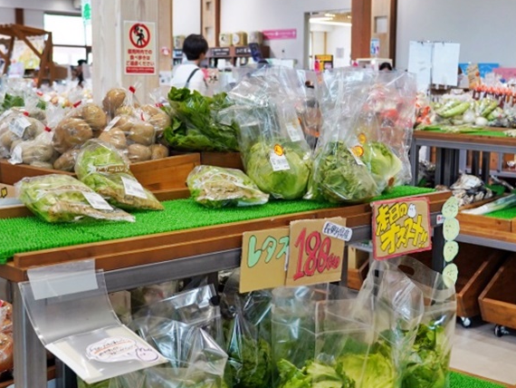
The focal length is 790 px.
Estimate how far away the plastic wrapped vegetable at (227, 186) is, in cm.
168.8
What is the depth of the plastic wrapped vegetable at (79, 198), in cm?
145.2
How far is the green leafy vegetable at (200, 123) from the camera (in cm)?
189.9
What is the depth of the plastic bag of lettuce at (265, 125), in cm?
183.9
